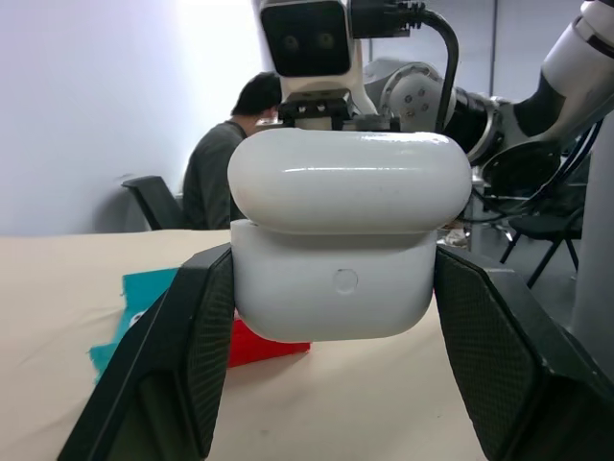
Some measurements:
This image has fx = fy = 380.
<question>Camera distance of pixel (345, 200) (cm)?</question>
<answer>7.9</answer>
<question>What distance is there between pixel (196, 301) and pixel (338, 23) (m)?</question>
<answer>0.151</answer>
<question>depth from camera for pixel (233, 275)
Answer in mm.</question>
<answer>95</answer>
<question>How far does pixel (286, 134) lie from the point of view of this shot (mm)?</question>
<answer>83</answer>
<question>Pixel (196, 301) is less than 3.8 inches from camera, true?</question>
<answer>yep</answer>
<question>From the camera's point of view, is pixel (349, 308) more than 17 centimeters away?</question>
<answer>nope</answer>
